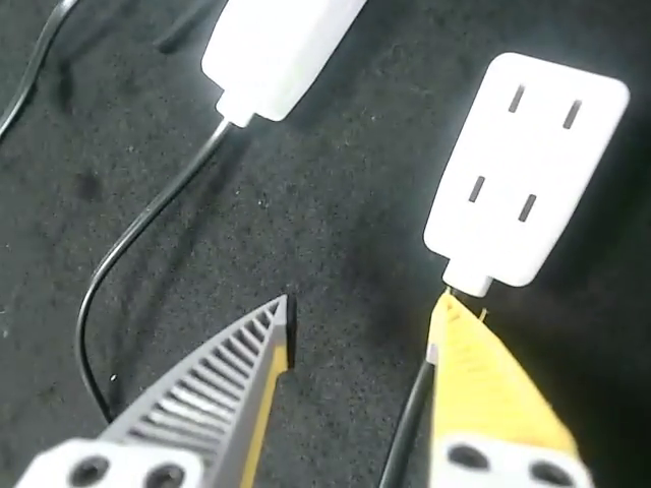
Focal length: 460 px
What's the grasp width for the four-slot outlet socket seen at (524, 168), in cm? Around 3.0 centimeters
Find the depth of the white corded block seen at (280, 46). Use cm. Around 13.0 centimeters
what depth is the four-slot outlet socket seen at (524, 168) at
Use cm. Around 10.5 centimeters
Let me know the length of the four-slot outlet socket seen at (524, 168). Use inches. Around 2.2 inches
